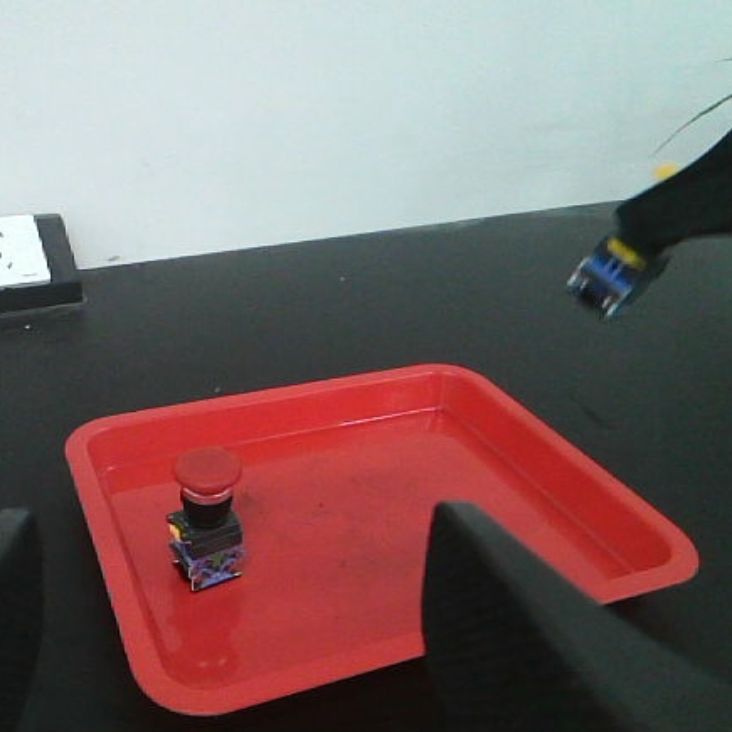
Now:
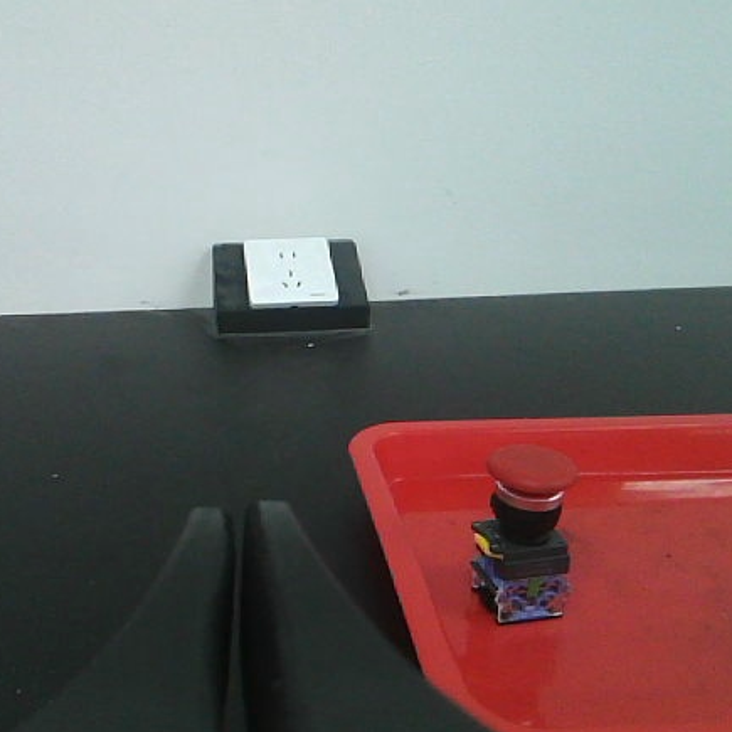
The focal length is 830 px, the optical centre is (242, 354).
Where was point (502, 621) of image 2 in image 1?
[195, 589]
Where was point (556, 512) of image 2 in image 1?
[228, 501]
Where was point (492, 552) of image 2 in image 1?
[182, 540]
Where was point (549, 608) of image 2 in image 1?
[231, 571]
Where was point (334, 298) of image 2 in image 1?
[45, 277]
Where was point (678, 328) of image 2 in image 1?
[343, 280]
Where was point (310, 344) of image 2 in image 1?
[27, 325]
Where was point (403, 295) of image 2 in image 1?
[113, 261]
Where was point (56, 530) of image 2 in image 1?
out of view
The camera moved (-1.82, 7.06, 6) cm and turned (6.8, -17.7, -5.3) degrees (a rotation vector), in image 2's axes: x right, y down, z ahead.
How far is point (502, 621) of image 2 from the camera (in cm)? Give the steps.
In image 1: (195, 589)
Lens distortion: small
Without the rotation = (195, 589) rotated by (-6.8, 17.7, 5.3) degrees = (431, 715)
Disparity in y = 715 - 621 = 94 px
Pixels from centre = 715 - 354 = 361 px
Depth = (focal length * move down - pixels from centre * move ahead) / disparity = (830 * 7.06 - 361 * 6) / 94 = (5859.8 - 2166) / 94 = 3693.8 / 94 = 39.3 cm
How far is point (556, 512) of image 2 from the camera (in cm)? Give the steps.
In image 1: (228, 501)
Lens distortion: small
Without the rotation = (228, 501) rotated by (-6.8, 17.7, 5.3) degrees = (475, 625)
Disparity in y = 625 - 512 = 113 px
Pixels from centre = 625 - 354 = 271 px
Depth = (focal length * move down - pixels from centre * move ahead) / disparity = (830 * 7.06 - 271 * 6) / 113 = (5859.8 - 1626) / 113 = 4233.8 / 113 = 37.5 cm
